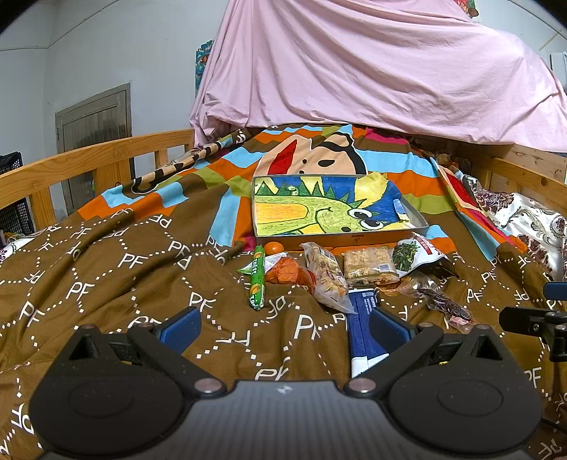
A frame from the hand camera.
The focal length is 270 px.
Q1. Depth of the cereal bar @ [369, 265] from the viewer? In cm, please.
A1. It's roughly 36.0 centimeters from the lens.

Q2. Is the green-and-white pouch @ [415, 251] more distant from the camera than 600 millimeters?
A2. No.

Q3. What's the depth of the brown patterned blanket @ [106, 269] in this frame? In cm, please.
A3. 26.1 centimeters.

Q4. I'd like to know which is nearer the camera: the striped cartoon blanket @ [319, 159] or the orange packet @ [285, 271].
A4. The closer one is the orange packet.

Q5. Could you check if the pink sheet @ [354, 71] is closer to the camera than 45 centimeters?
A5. No.

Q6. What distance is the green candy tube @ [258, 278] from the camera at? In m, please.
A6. I'd say 0.326 meters.

